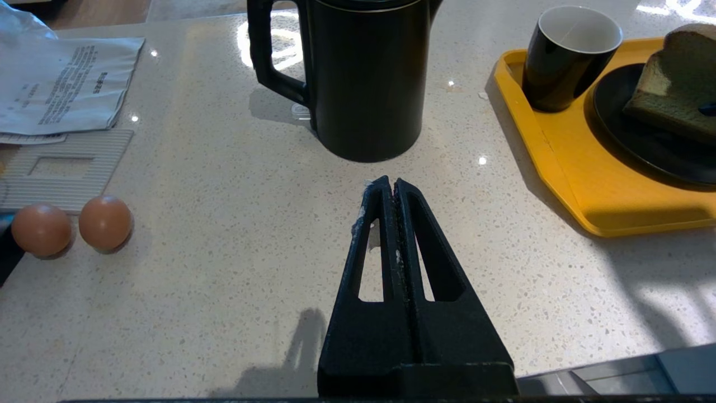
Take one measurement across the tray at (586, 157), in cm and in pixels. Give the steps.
Actual size ≈ 25.6 cm
Endpoints: (497, 84), (674, 229)
Apparent size = √((674 - 497)² + (229 - 84)²) = 229 px
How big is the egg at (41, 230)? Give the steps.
Actual size ≈ 5.4 cm
Endpoints: (41, 203), (41, 256)
Apparent size = 256 - 203 = 53 px
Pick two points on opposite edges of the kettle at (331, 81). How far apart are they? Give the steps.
Actual size ≈ 18.0 cm
Endpoints: (258, 81), (424, 81)
Apparent size = 424 - 258 = 166 px
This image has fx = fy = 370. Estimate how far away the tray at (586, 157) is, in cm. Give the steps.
Depth = focal length · actual size / apparent size = 370 · 25.6 / 229 = 41.4 cm
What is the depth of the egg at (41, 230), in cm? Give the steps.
Depth = focal length · actual size / apparent size = 370 · 5.4 / 53 = 37.7 cm
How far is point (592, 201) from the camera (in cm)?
40.7
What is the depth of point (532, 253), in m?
0.38
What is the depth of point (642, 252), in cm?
37.5
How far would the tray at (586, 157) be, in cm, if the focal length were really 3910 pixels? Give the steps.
Depth = focal length · actual size / apparent size = 3910 · 25.6 / 229 = 437.1 cm
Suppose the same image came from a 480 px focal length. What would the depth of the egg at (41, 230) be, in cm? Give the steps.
Depth = focal length · actual size / apparent size = 480 · 5.4 / 53 = 48.9 cm
